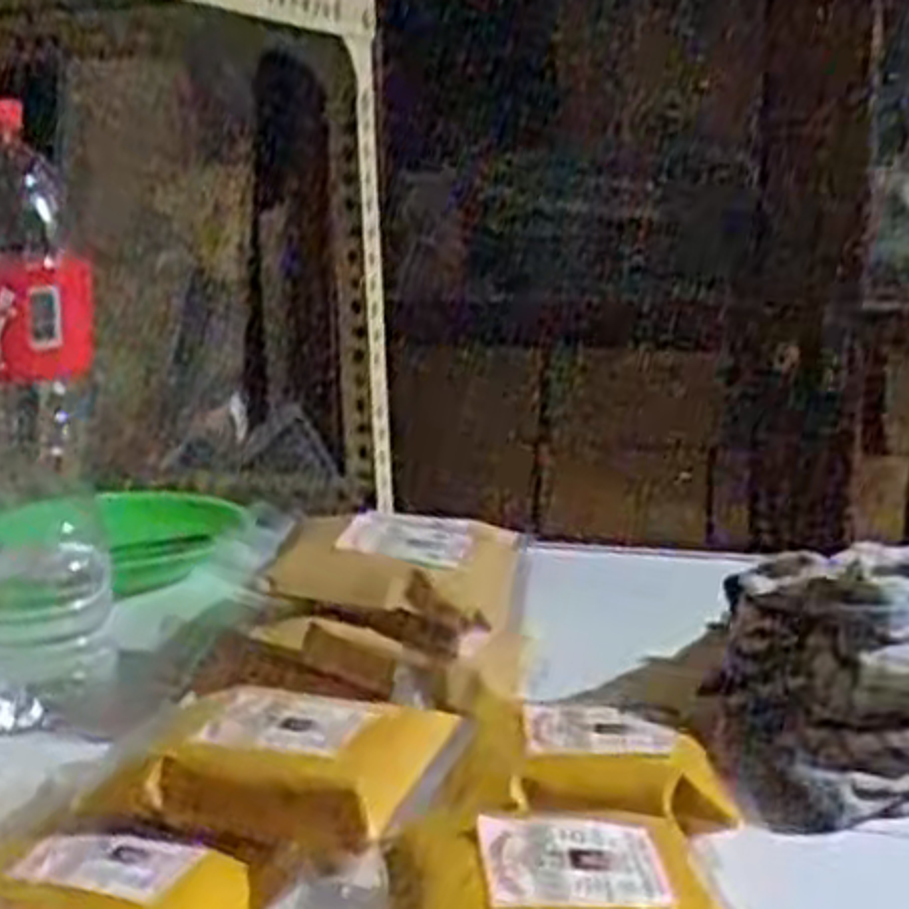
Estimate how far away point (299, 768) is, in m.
0.537
